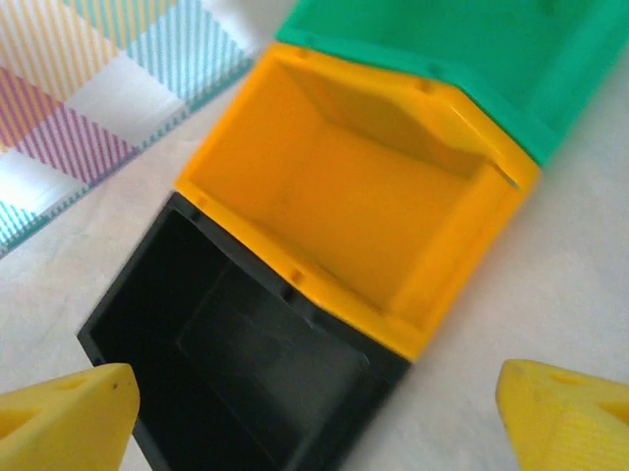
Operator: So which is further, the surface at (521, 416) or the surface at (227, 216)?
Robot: I think the surface at (227, 216).
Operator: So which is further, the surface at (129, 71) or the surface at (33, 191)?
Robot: I think the surface at (33, 191).
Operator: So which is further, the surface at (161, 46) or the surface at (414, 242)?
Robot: I think the surface at (161, 46).
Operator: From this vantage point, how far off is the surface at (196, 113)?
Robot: Close to 40.8 cm.
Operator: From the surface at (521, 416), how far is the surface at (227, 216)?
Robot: I get 17.6 cm.
